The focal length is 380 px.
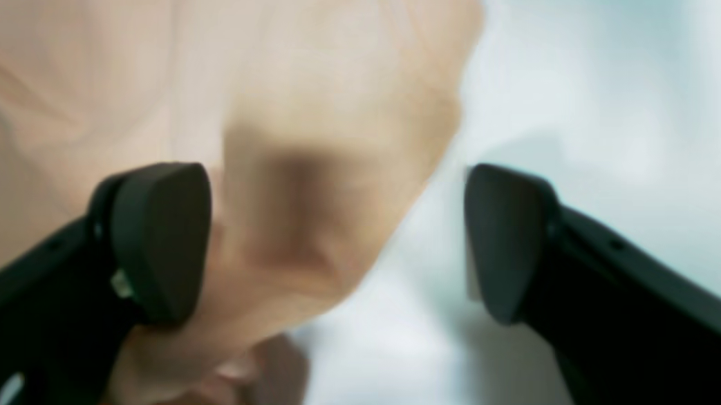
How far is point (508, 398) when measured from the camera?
5.03 inches

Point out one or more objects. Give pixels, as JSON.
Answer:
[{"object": "t-shirt", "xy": [63, 99]}]

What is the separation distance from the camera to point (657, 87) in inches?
4.32

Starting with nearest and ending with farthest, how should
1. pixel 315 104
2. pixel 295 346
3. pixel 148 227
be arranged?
pixel 148 227
pixel 315 104
pixel 295 346

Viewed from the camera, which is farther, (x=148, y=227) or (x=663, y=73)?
(x=663, y=73)

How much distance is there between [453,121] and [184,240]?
0.087m

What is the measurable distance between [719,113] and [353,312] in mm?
122

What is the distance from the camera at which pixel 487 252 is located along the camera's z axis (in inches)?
3.52

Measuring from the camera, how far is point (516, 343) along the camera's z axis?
4.95 inches

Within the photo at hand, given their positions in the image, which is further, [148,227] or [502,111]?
[502,111]

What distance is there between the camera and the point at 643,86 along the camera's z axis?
111 mm

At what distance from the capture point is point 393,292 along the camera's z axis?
5.34 inches

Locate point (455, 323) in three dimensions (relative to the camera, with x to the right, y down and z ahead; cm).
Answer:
(3.2, 4.1, 13.1)

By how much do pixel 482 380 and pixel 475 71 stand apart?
0.102m

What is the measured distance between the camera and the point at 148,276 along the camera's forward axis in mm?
69

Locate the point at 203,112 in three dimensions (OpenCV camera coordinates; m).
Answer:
(-0.047, -0.027, 0.111)

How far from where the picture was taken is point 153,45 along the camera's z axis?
11.1 cm
